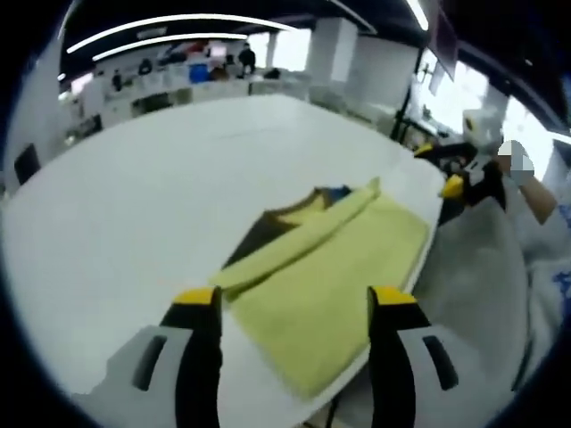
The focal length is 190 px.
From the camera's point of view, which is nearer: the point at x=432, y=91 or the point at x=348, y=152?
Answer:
the point at x=348, y=152
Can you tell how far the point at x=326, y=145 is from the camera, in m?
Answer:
0.558 m
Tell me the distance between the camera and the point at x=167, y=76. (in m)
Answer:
1.428 m
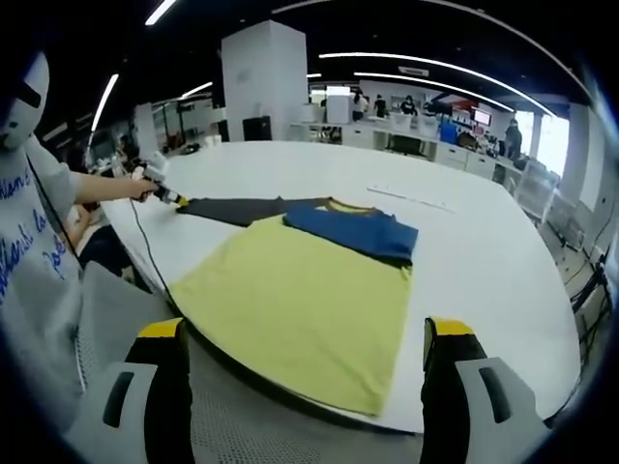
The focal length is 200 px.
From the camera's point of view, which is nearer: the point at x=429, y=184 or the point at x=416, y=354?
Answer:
the point at x=416, y=354
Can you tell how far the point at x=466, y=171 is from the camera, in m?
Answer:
1.725 m
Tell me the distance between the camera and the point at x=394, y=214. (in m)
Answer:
0.487 m
